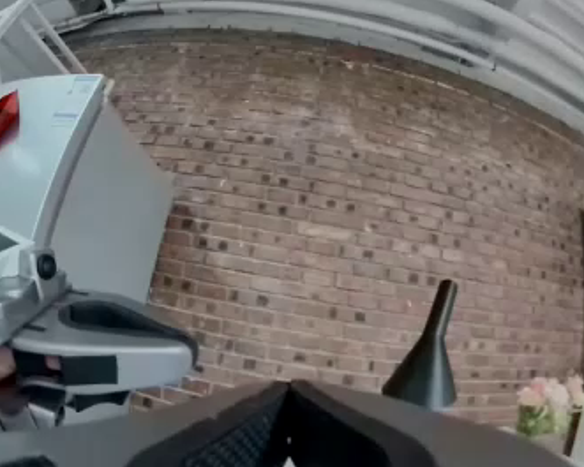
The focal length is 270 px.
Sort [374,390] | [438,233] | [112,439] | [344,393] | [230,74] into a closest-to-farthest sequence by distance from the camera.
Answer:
[112,439] < [344,393] < [374,390] < [438,233] < [230,74]

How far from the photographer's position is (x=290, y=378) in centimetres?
87.1

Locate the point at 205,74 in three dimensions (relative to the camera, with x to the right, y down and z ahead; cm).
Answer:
(-43.0, -79.5, 119.0)

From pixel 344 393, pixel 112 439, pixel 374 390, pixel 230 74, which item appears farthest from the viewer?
pixel 230 74

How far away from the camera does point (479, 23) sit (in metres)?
1.08

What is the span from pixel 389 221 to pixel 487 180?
1.934 ft

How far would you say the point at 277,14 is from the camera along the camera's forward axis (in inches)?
49.77

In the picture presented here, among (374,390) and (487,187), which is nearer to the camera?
(374,390)

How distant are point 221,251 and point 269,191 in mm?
297

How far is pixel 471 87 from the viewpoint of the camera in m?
1.25

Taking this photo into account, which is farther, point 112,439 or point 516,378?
point 516,378

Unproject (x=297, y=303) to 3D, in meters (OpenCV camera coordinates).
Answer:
(0.019, 0.254, 0.936)

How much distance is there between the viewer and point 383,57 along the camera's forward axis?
4.157ft

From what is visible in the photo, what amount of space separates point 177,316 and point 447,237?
3.656 ft

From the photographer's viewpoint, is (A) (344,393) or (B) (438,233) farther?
(B) (438,233)

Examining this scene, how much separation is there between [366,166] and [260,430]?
1.11 metres

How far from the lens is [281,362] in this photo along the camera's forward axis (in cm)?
88.4

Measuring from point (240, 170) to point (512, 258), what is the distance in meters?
1.26

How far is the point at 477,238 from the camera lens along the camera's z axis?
1021 mm

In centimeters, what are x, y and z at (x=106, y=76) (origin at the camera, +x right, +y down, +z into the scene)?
(-103.2, -88.6, 119.6)

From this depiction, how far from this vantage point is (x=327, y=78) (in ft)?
3.94

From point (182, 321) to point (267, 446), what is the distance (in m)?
0.94

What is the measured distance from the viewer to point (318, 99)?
3.816ft
